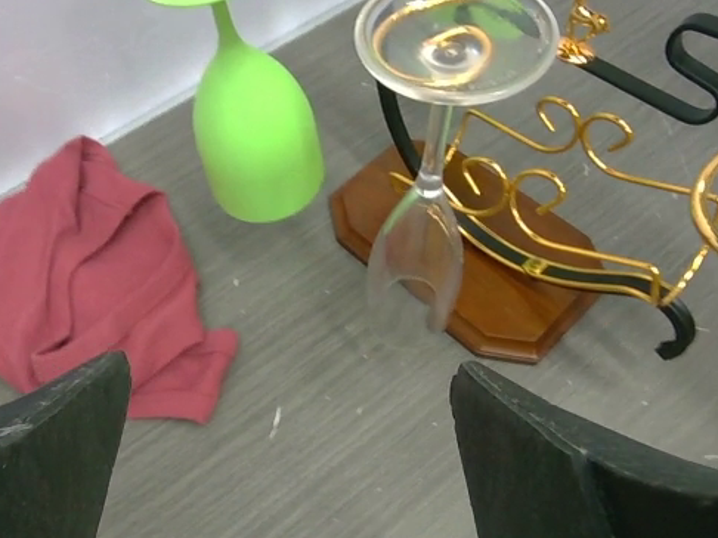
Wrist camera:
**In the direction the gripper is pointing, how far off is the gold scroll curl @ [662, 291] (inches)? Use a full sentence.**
Moving straight along its axis, the tool tip reaches the level of the gold scroll curl @ [662, 291] after 5.6 inches.

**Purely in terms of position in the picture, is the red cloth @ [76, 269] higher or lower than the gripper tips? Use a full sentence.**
In the picture, the red cloth @ [76, 269] appears higher than the gripper tips.

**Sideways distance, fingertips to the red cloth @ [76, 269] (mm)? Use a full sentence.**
Centering the tool tip on the red cloth @ [76, 269] calls for a sideways translation of 177 millimetres to the left.

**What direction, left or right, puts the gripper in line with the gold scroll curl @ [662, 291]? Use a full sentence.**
The lateral correction needed for the gold scroll curl @ [662, 291] is to the right.

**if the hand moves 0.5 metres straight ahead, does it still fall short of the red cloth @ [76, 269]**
no

